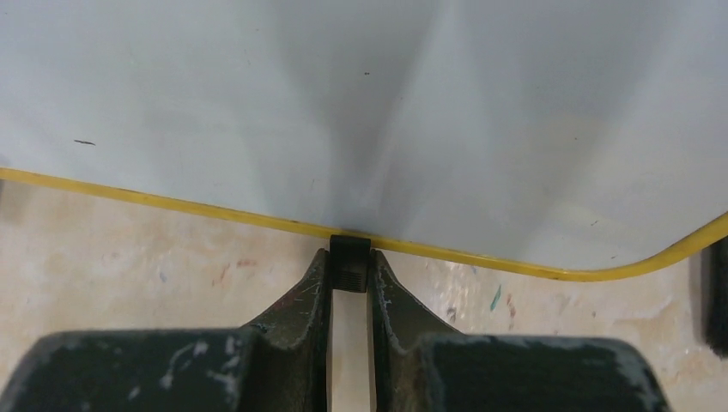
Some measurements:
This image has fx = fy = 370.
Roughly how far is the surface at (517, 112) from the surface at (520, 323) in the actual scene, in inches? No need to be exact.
About 4 in
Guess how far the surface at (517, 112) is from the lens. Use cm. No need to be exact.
About 9 cm
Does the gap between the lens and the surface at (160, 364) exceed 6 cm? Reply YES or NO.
NO
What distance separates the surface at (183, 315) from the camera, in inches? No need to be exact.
About 6 in
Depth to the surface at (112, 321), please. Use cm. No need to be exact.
About 15 cm
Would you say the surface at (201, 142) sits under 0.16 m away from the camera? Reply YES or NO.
YES
